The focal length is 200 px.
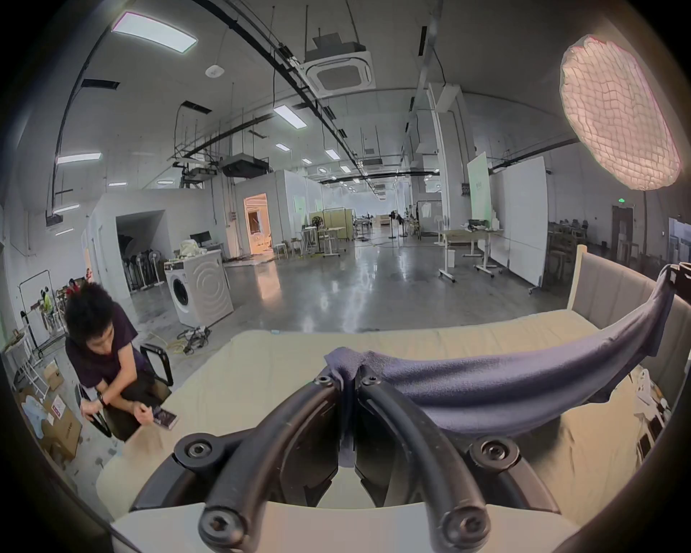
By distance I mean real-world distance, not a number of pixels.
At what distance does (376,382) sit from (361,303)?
7.911 feet

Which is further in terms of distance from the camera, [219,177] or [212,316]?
[219,177]

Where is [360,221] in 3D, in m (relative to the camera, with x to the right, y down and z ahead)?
(0.502, -1.858, 6.618)

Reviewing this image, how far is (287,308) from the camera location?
8.224 ft

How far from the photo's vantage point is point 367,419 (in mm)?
73

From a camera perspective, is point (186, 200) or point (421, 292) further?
point (186, 200)

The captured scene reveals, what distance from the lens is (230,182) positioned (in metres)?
6.264

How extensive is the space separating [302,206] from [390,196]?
3145mm

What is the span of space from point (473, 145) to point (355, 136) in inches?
169.41

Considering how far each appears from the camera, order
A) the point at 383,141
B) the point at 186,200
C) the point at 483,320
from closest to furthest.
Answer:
the point at 483,320
the point at 186,200
the point at 383,141

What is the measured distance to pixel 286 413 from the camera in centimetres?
6.2

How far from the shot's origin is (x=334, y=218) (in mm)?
6668

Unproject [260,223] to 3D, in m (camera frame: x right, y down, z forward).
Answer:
(-3.115, -1.973, 6.930)

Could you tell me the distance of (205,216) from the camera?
6082 millimetres

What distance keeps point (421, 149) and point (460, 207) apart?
268.7 cm

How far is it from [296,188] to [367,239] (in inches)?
122.13

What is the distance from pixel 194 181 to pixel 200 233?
1892mm

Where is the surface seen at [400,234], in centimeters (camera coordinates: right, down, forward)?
(186.6, -144.9, 669.4)

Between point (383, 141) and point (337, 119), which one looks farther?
point (383, 141)

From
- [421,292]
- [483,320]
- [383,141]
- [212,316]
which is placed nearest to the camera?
[483,320]

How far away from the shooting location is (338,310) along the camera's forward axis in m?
2.368

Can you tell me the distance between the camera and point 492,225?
114.27 inches

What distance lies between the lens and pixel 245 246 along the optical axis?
22.628 ft
